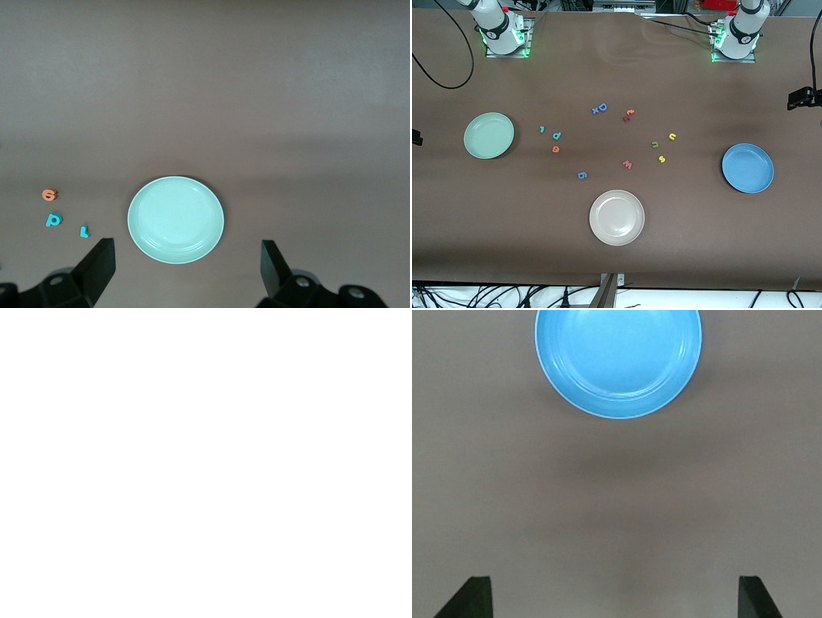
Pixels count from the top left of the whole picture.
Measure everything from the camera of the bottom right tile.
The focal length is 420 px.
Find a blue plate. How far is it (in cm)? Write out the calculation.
Location: (619, 333)
Edge pixels: (534, 334), (702, 334)
Size in the image = 702 - 534 = 168 px
Physical size ≈ 19.8 cm
Distance from the camera = focal length * physical size / size in the image = 420 * 19.8 / 168 = 49.5 cm
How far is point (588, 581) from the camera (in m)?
0.63
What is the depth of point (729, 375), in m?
0.54
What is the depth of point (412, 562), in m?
0.61
